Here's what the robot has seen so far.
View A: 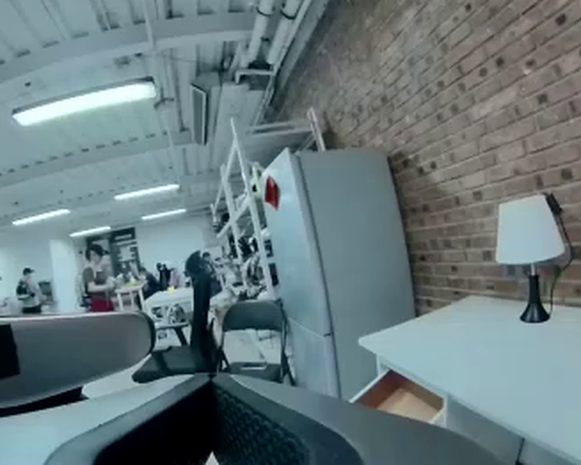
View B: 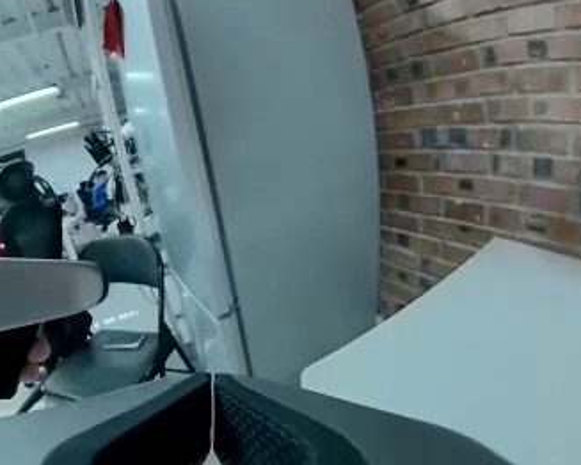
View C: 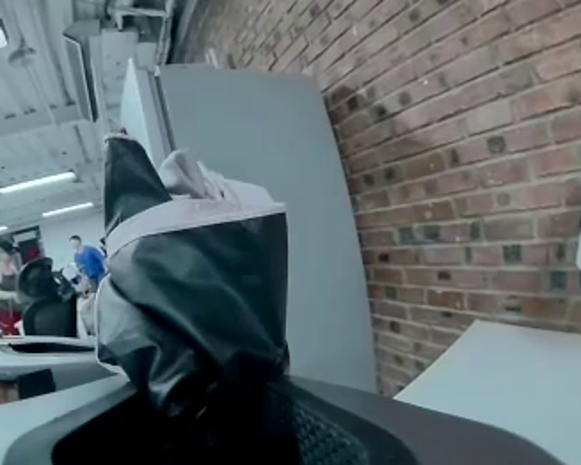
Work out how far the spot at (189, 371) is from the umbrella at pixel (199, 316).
0.02 m
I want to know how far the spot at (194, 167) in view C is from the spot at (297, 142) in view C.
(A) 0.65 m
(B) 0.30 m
(A)
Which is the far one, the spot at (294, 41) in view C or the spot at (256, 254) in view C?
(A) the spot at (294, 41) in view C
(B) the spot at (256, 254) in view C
(A)
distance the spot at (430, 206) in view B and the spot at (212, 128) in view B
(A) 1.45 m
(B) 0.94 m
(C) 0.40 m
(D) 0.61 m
(D)
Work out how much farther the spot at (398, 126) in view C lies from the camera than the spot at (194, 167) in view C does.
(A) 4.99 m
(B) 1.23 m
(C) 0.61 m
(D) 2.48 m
(C)
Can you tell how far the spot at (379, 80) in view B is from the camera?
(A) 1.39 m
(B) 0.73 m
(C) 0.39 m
(B)
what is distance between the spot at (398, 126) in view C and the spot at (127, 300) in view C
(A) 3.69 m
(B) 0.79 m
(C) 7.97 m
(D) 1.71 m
(B)
